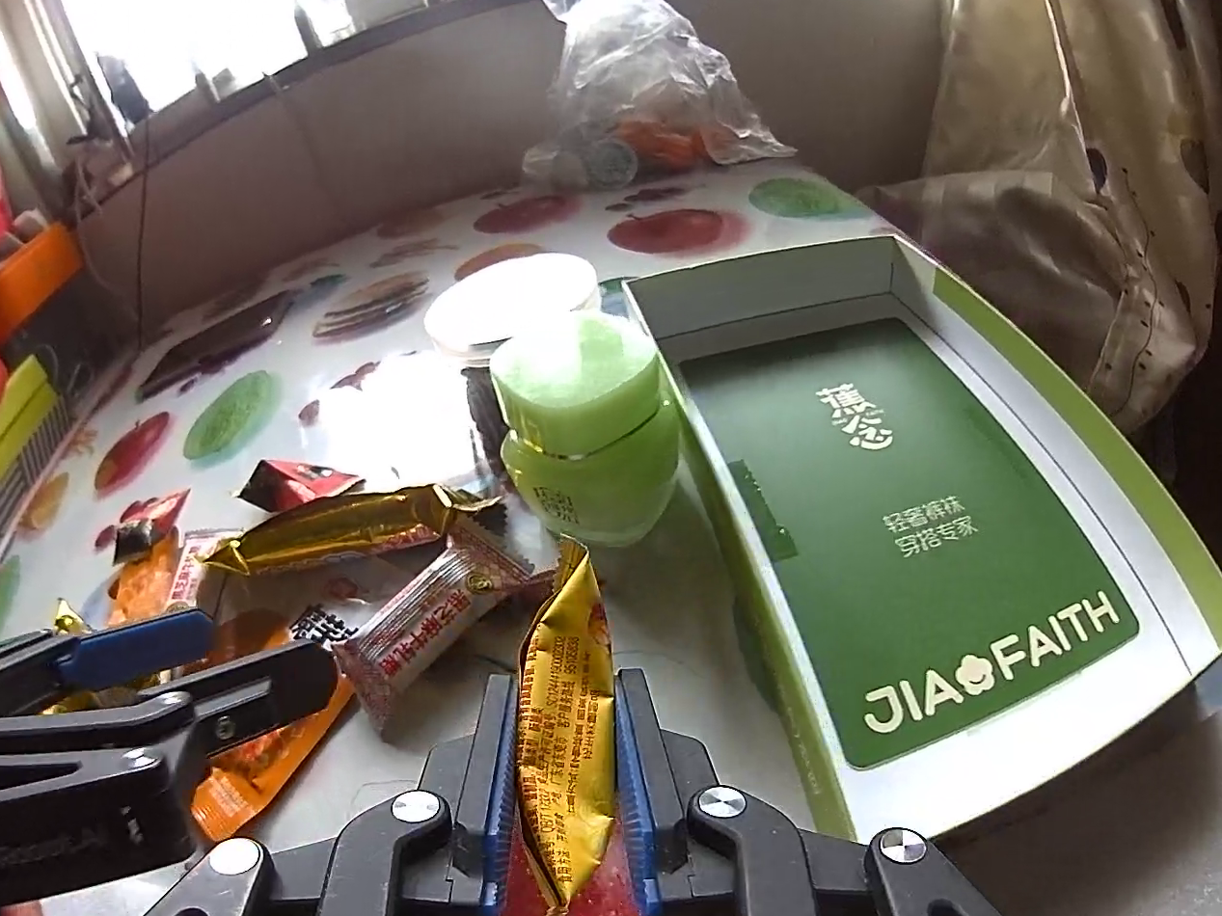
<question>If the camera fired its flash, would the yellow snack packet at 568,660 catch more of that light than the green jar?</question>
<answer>yes</answer>
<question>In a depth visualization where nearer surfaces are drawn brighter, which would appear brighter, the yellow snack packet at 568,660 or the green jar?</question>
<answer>the yellow snack packet</answer>
